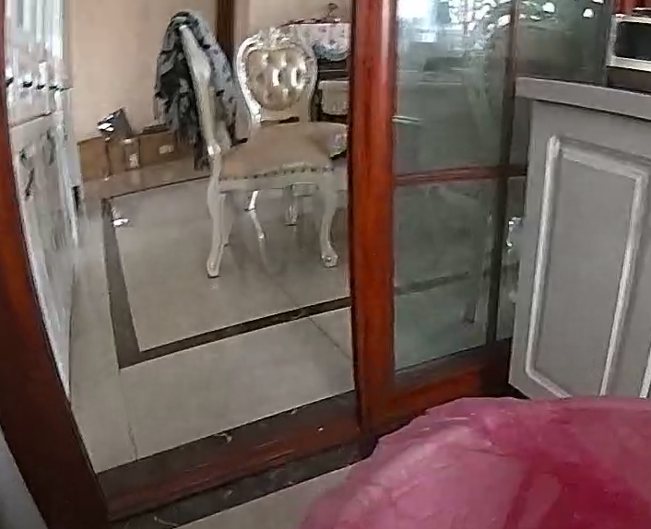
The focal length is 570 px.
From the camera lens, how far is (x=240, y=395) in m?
1.480

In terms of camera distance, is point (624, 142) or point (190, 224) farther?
point (190, 224)

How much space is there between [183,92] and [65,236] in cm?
81.6

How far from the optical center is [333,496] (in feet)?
0.621

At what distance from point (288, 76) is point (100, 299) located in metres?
1.686

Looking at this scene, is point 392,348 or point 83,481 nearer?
point 83,481

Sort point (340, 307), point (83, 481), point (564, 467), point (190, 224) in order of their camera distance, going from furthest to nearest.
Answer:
point (190, 224), point (340, 307), point (83, 481), point (564, 467)

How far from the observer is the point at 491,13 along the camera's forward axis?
3.674 feet

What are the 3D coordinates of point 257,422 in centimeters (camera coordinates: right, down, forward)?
(-17.5, 37.7, 136.1)

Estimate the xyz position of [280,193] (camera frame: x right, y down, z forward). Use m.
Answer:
(-0.268, -0.412, 3.305)

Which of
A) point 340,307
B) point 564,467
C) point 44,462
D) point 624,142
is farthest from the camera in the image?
point 340,307

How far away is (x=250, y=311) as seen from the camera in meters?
1.986

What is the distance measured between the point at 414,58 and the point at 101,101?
4516 mm

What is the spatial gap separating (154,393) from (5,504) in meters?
0.688

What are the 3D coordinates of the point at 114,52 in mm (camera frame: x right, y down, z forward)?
(-2002, -1987, 4734)

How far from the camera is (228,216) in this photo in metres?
2.361

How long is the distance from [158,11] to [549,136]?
4.805 m

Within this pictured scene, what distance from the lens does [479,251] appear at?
1.317 meters

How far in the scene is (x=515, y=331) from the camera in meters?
1.177

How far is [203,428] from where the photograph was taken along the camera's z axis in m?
1.359

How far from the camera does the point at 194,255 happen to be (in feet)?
8.672

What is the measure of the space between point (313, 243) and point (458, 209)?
143.7 cm
